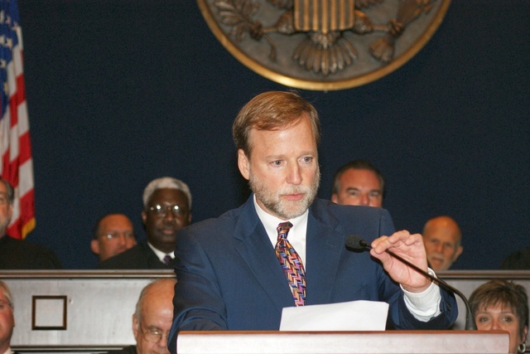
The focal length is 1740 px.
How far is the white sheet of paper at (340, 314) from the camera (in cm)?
451.6
